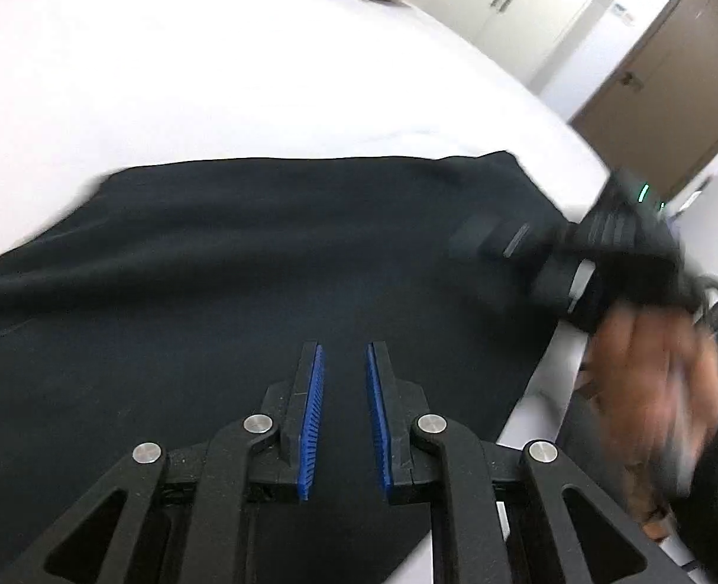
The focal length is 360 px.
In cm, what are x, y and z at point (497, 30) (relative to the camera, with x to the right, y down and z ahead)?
(79.7, -143.4, 157.4)

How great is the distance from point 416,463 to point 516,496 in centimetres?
2.4

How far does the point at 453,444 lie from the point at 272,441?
0.038 meters

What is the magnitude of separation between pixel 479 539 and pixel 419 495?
0.070 feet

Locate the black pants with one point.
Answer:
(212, 292)

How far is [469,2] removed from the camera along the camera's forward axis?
1.524 metres

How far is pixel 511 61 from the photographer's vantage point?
65.19 inches

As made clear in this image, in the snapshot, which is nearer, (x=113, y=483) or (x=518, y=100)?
(x=113, y=483)

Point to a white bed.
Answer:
[178, 74]

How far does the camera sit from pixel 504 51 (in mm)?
1631

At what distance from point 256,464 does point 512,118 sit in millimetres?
775

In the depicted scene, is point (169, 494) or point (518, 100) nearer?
point (169, 494)

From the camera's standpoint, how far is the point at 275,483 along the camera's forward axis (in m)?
0.064

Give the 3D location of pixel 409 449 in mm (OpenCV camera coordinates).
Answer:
(11, 34, 74)

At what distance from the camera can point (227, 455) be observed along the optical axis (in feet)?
0.216

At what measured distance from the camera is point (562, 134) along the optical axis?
32.64 inches

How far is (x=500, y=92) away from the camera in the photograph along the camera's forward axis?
756 millimetres

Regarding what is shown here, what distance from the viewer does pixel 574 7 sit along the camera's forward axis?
129.9 cm
